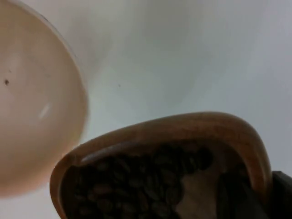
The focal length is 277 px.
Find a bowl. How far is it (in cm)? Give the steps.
Pixel: (36, 105)
Edges: (44, 19), (44, 183)
Apparent size = 183 - 19 = 164 px
Real size ~ 19.7 cm
Depth = focal length * real size / apparent size = 277 * 19.7 / 164 = 33.3 cm
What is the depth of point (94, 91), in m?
0.338
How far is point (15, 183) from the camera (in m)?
0.342
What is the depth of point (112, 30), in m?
0.331
